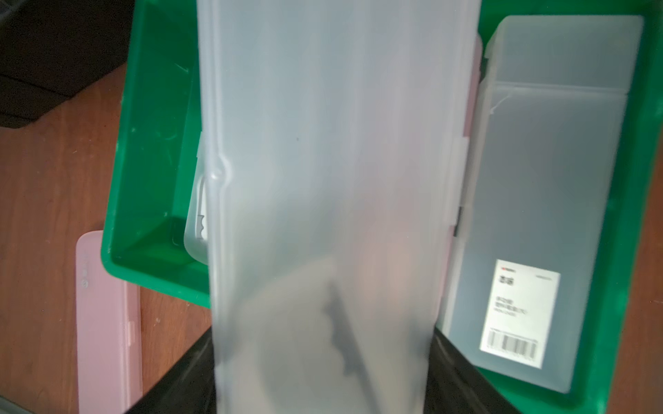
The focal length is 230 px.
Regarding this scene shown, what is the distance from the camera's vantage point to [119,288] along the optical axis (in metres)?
0.269

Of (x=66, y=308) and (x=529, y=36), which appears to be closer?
(x=529, y=36)

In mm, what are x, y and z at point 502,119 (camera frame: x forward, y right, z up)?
(150, 117, 52)

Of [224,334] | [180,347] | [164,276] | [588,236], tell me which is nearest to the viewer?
[224,334]

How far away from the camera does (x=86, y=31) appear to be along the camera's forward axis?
21.3cm

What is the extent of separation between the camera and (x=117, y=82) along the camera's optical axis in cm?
27.5

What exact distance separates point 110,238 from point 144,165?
69mm

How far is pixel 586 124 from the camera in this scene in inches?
5.51

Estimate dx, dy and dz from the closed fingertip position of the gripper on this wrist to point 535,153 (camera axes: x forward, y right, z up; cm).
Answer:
(5.1, 13.3, 8.1)

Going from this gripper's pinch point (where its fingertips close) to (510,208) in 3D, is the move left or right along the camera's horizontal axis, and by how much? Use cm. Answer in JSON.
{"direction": "right", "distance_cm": 11.9}

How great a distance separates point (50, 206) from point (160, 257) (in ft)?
0.647

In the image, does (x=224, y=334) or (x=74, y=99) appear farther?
(x=74, y=99)

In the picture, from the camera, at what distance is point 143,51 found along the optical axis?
0.209 metres

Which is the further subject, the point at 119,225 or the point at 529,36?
the point at 119,225

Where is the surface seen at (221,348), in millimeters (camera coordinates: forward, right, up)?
(73, -32, -42)

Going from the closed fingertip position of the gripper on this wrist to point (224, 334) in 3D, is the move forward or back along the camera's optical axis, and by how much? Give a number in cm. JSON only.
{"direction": "back", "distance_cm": 2.2}

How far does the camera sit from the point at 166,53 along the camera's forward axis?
0.229 meters

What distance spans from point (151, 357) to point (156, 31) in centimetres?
31.9

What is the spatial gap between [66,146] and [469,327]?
464 mm

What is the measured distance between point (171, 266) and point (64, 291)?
0.193 metres

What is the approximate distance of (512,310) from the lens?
145 mm

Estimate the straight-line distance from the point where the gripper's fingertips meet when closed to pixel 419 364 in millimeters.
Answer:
37

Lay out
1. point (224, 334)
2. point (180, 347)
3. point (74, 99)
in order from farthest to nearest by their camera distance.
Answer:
point (74, 99), point (180, 347), point (224, 334)

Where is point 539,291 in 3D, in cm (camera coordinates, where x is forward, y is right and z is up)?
(14.2, 13.3, -5.0)

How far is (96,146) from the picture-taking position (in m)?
0.283

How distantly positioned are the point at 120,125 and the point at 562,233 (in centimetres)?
34.5

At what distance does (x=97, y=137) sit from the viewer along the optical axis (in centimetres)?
28.2
